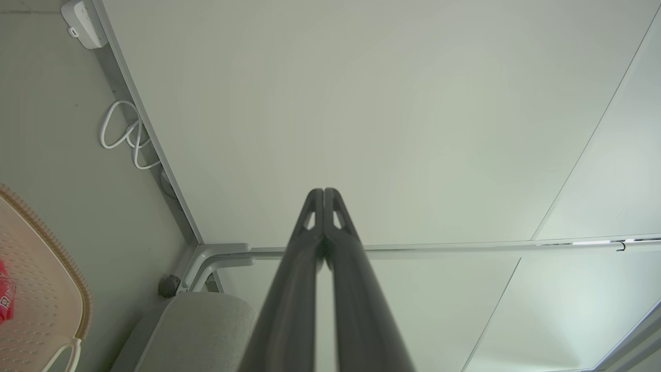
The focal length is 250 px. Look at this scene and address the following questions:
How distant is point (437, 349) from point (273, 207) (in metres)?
1.092

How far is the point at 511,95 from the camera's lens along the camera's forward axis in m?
0.605

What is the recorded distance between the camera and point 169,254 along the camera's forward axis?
80.9cm

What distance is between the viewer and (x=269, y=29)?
52.8 centimetres

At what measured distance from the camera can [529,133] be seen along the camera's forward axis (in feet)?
2.171

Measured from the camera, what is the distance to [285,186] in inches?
29.72

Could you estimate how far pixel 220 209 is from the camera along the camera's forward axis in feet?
2.629

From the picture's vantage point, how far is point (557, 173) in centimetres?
73.4

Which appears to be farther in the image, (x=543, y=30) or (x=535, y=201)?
(x=535, y=201)

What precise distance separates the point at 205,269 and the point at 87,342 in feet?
1.340

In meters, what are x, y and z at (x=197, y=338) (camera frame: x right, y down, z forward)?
(-0.301, 0.365, 0.551)

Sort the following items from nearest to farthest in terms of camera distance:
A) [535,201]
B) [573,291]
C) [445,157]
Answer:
[445,157]
[535,201]
[573,291]

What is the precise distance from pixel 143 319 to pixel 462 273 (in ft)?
3.238

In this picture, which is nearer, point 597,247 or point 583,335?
point 597,247

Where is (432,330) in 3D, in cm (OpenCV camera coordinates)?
(45.5, 69.1, 110.7)

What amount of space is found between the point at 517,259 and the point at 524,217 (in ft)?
0.490

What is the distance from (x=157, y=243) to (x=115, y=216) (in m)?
0.178

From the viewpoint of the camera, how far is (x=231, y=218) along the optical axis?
32.48 inches

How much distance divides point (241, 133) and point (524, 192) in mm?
862

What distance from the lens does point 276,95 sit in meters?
0.606

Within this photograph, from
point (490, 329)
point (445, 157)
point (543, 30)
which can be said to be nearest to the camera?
point (543, 30)

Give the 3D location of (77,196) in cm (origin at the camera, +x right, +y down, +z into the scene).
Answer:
(-54.0, 4.2, 51.2)

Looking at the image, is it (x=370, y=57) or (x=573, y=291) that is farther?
(x=573, y=291)
